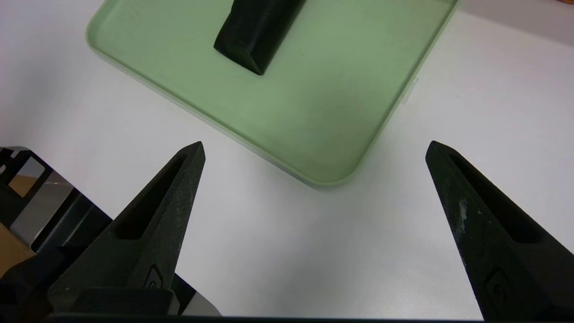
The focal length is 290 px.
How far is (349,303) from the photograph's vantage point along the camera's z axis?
0.803 ft

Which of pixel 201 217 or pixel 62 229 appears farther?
pixel 62 229

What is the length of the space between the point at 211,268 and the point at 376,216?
0.525ft

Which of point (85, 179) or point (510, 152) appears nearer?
point (510, 152)

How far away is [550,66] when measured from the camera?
0.852 feet

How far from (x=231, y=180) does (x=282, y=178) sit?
5.2 cm

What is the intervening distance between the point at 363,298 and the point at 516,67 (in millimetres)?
251

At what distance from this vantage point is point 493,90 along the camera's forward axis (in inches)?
10.38

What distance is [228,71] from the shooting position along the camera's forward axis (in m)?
0.321

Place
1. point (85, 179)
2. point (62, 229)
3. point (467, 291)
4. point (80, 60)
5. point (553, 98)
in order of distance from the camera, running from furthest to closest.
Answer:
1. point (62, 229)
2. point (80, 60)
3. point (85, 179)
4. point (553, 98)
5. point (467, 291)

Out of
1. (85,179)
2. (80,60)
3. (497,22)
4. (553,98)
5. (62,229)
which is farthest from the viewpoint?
(62,229)

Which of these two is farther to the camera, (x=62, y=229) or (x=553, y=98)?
(x=62, y=229)

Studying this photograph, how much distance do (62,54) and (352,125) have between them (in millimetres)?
386

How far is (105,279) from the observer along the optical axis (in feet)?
0.202

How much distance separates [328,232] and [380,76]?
0.521ft

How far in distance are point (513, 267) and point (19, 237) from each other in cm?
59.7

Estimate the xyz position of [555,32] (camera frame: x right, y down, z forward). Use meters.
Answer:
(0.245, -0.121, 0.266)

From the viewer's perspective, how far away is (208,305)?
273mm

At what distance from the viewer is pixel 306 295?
0.828ft

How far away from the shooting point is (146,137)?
32.2 cm

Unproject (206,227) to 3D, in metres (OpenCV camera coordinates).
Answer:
(-0.082, 0.063, 0.285)

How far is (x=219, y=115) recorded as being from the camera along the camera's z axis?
310 millimetres

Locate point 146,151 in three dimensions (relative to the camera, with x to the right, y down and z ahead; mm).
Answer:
(-156, -13, 318)
